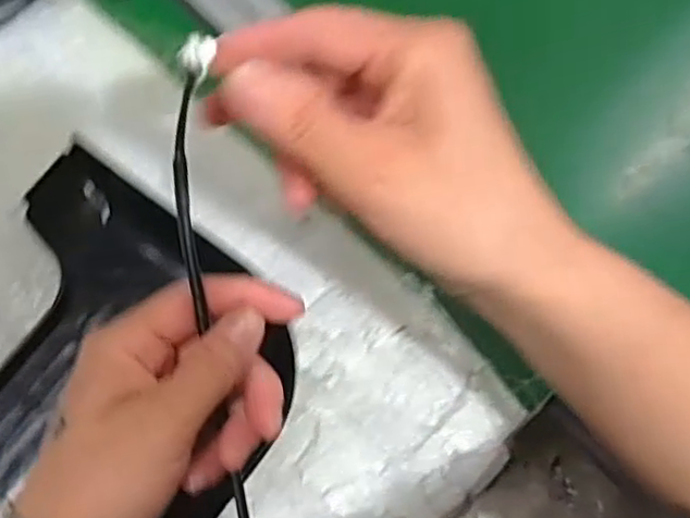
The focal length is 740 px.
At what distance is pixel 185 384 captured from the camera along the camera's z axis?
249 millimetres

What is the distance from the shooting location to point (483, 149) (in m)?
0.250

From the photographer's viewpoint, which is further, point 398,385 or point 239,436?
point 398,385

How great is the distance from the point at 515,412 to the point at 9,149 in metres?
0.331

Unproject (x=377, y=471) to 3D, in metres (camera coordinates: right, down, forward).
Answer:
(0.017, 0.115, 0.398)

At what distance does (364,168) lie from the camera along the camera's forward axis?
0.801 ft

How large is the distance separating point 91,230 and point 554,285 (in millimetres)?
255

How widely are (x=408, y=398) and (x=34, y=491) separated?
233 millimetres

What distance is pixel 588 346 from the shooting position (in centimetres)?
27.4

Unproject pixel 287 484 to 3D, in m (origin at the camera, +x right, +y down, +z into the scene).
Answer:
(-0.030, 0.121, 0.386)

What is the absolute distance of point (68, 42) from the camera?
45.6 cm

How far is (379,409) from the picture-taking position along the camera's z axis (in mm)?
413

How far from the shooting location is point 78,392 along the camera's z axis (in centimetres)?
24.2

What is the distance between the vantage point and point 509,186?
0.831 feet

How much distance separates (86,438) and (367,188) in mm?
123

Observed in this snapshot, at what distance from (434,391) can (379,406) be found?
3.2 centimetres

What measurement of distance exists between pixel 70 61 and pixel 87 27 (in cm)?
2.5

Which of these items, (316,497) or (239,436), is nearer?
(239,436)

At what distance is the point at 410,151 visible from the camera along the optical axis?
24.3 cm

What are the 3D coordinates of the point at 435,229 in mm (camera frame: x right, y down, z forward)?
(28, -8, 250)
